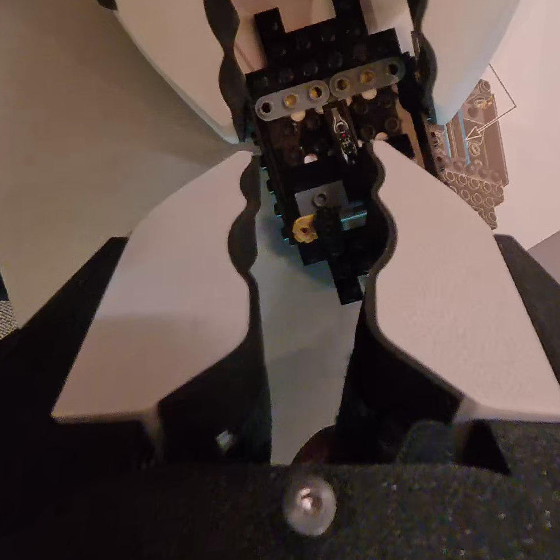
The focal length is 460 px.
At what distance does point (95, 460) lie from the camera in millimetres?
65

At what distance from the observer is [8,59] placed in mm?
151

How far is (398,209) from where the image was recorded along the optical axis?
0.098 meters

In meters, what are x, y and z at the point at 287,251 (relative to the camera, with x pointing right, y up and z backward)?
(0.003, 0.012, -0.163)

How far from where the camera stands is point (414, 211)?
97mm

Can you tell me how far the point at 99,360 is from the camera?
0.248ft

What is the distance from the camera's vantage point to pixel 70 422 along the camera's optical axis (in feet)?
0.227

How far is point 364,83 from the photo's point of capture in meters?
0.132

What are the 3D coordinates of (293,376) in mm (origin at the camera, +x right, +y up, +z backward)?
(6, -32, -178)

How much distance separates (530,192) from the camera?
0.145 meters

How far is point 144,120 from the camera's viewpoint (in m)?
0.153
